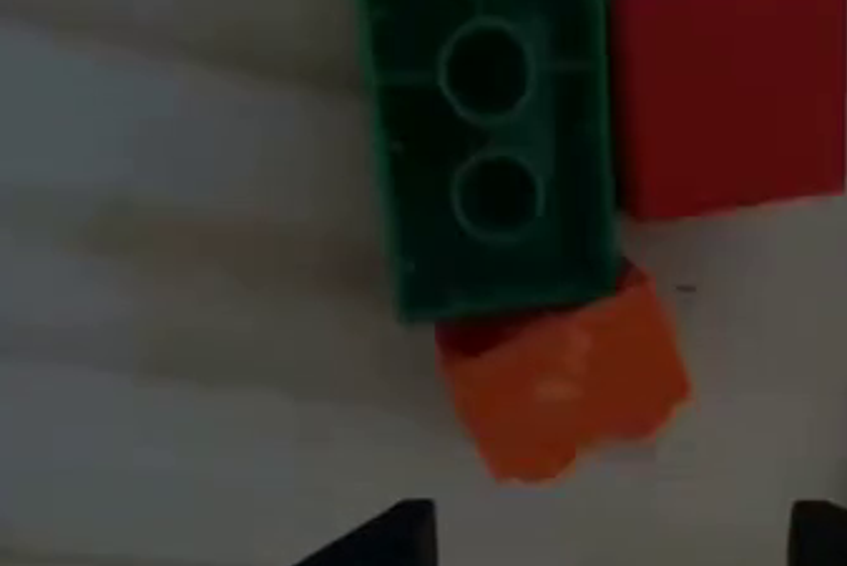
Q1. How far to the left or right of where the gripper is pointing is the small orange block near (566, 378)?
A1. left 7 millimetres

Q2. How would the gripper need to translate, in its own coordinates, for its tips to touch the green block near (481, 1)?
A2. left 19 millimetres, up 66 millimetres and forward 19 millimetres

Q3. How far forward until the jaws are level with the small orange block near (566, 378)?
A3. 14 millimetres

